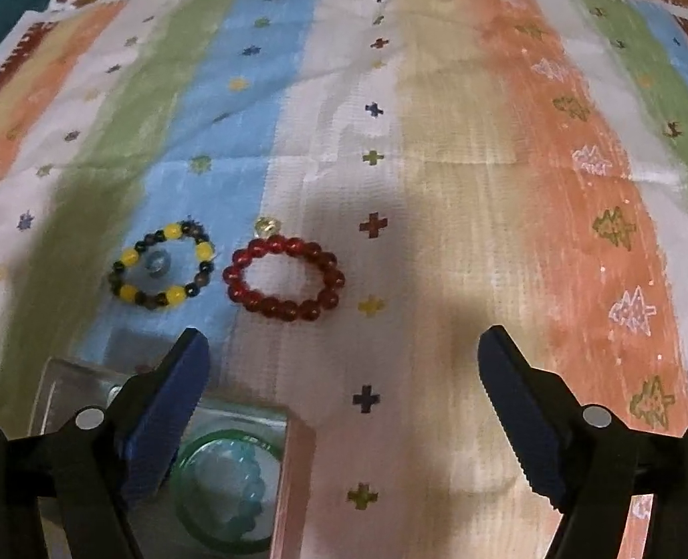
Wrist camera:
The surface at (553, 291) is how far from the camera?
It's 24.7 centimetres away.

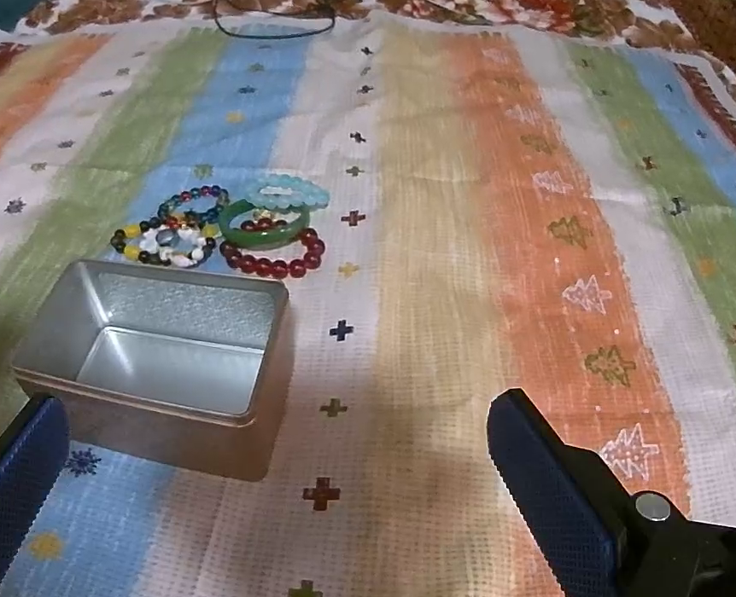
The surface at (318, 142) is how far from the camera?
It's 48.8 centimetres away.

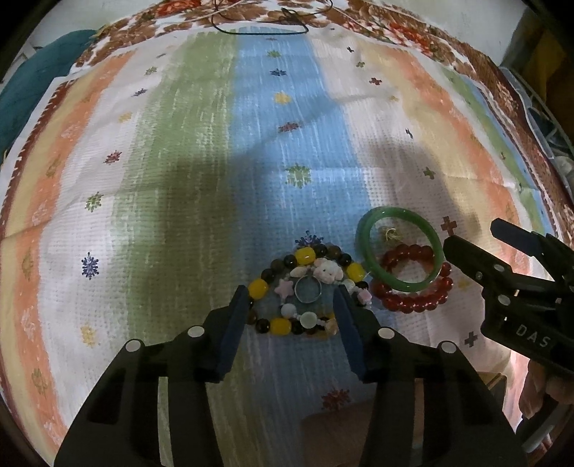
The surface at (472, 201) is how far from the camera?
It's 19.5 centimetres away.

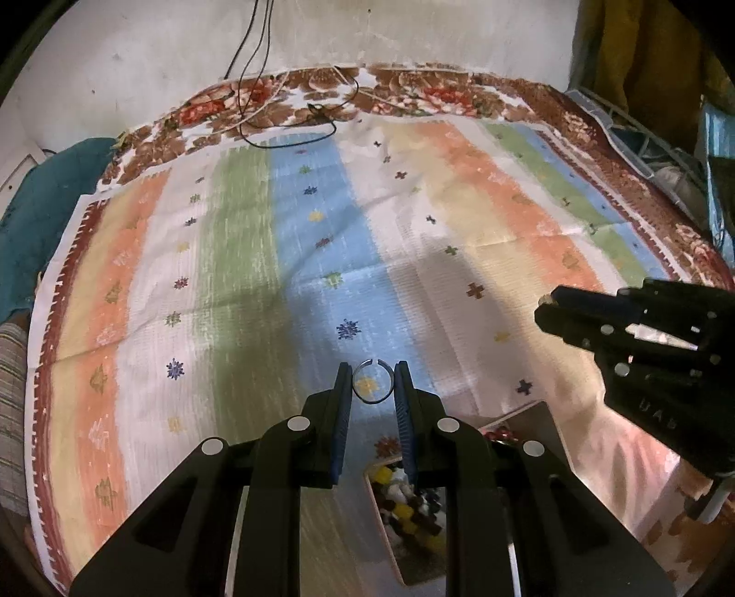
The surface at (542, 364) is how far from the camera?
It's 24.8 centimetres away.

